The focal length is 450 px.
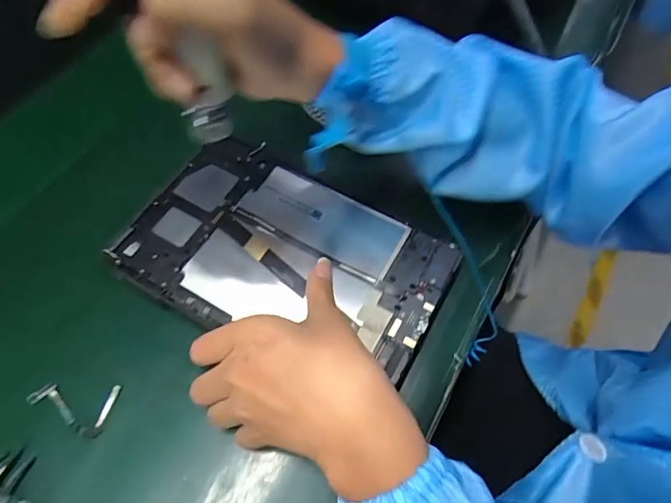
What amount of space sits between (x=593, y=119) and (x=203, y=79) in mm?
255

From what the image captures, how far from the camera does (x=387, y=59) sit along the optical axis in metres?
0.272

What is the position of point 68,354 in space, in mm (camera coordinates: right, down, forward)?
(-287, 111, 478)

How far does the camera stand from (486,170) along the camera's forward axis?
326mm

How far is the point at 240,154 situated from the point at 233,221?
0.220 feet

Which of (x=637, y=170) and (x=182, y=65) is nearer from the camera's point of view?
(x=182, y=65)

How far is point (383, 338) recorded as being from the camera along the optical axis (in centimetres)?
31.9

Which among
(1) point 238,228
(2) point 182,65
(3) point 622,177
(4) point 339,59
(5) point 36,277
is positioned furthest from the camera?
(5) point 36,277

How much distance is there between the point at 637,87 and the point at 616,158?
1359 mm

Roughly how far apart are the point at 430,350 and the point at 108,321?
1.163ft

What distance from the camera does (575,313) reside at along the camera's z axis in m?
1.125

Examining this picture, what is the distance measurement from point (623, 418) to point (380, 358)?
161 millimetres

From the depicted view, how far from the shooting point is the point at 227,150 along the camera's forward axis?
0.391 metres

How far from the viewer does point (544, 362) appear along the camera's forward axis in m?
0.474

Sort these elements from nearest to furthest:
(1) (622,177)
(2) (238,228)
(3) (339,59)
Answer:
(3) (339,59)
(1) (622,177)
(2) (238,228)

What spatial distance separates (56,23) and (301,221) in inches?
8.04

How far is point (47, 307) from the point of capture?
467 mm

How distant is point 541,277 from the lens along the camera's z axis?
1.086m

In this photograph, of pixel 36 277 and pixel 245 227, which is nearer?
pixel 245 227

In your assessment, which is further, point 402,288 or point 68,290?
point 68,290

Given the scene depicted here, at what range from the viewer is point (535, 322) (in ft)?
3.771

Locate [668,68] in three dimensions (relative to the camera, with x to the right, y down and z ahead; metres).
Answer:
(0.988, -0.542, 1.323)

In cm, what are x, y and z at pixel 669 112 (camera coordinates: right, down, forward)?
(20.6, -8.6, 27.5)
